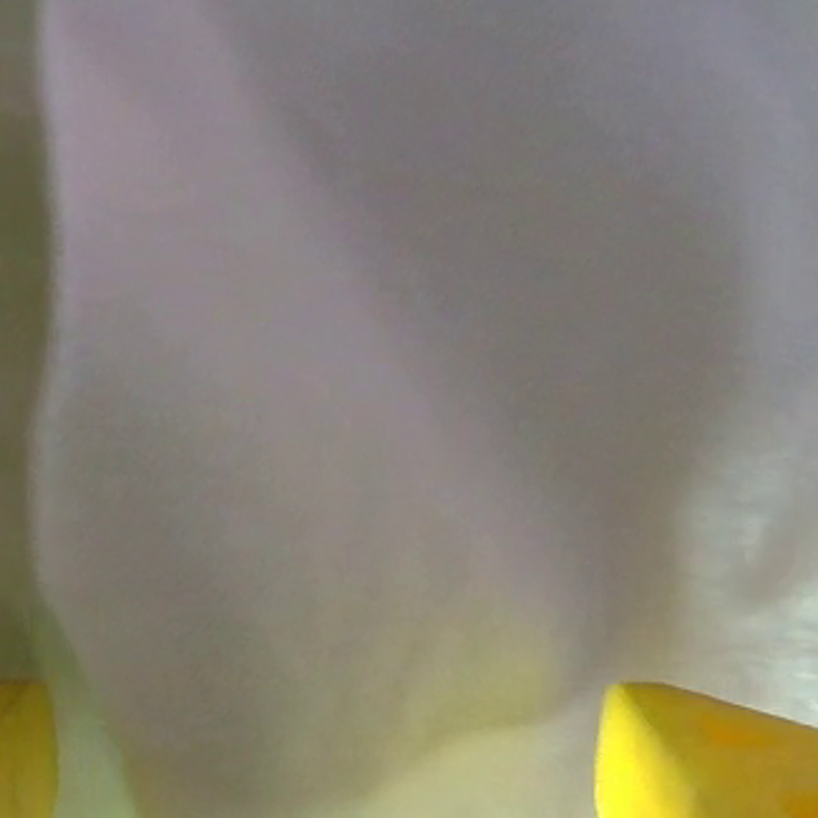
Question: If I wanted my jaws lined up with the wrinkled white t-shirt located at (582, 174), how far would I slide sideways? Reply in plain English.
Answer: Seen from the wrist camera, the wrinkled white t-shirt located at (582, 174) is offset from the fingertips by 2.0 cm right.

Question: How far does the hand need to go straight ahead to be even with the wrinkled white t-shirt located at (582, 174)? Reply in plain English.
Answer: Looking down the gripper's axis, the fingertips are behind the wrinkled white t-shirt located at (582, 174) by 0.5 cm.

